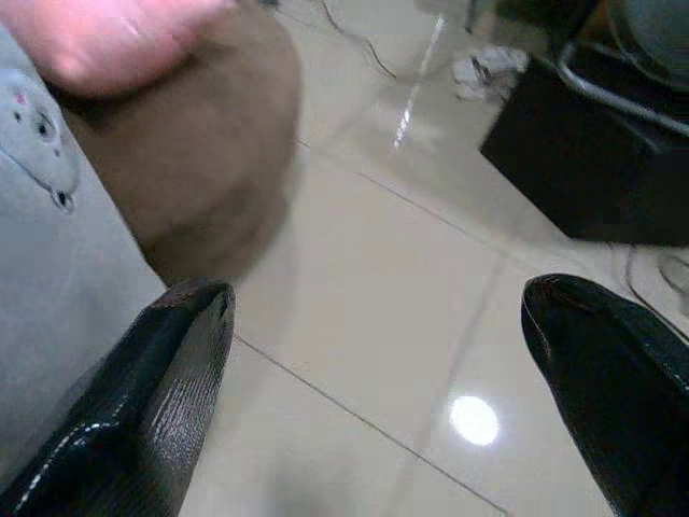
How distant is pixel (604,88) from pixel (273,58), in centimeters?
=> 74 centimeters
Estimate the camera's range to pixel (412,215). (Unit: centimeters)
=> 113 centimeters
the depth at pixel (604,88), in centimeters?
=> 98 centimeters
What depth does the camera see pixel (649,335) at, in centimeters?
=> 7 centimeters
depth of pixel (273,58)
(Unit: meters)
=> 0.76 meters
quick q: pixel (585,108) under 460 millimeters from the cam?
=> no
